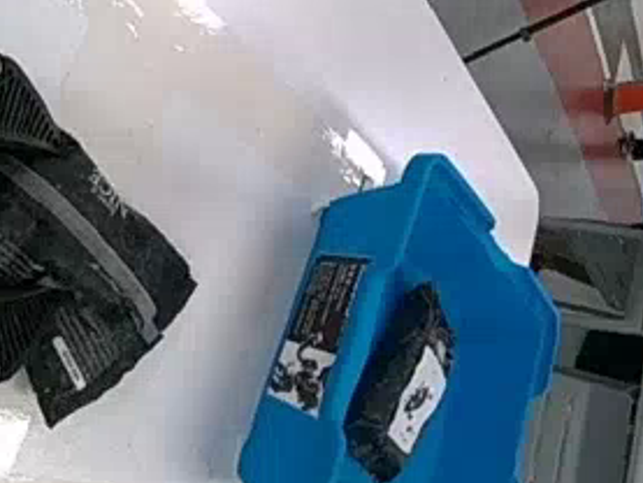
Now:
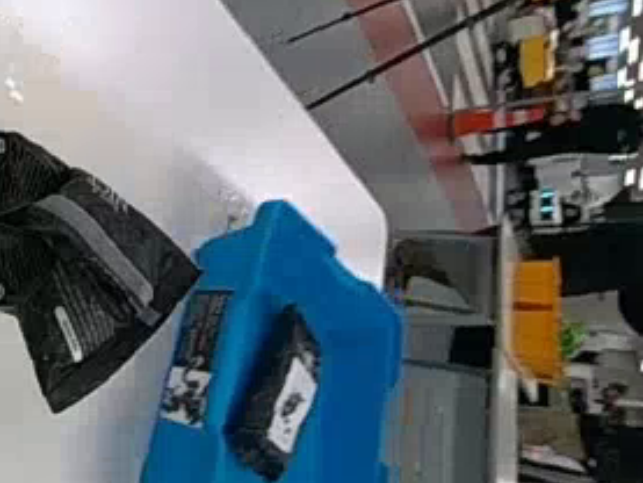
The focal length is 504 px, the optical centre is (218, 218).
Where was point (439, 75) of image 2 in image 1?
[603, 40]
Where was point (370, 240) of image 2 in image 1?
[523, 220]
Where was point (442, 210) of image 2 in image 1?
[587, 196]
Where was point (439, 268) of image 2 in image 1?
[577, 262]
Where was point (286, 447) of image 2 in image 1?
[406, 447]
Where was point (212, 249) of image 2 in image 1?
[346, 208]
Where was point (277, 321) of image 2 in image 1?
[404, 302]
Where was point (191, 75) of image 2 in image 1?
[334, 1]
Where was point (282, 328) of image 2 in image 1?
[411, 310]
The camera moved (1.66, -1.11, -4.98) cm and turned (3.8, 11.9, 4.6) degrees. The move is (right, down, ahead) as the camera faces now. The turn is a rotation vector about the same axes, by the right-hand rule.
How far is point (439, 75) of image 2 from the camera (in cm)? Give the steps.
Match in image 1: (603, 40)
Lens distortion: small
Corrected for the turn = (603, 40) rotated by (-3.8, -11.9, -4.6) degrees = (441, 73)
Disparity in x = 441 - 439 = 2 px, too small to triangulate
Depth by eye: about 442.3 cm
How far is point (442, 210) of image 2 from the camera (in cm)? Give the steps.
Match in image 1: (587, 196)
Lens distortion: small
Corrected for the turn = (587, 196) rotated by (-3.8, -11.9, -4.6) degrees = (444, 208)
Disparity in x = 444 - 442 = 2 px, too small to triangulate
Depth by eye: about 427.5 cm
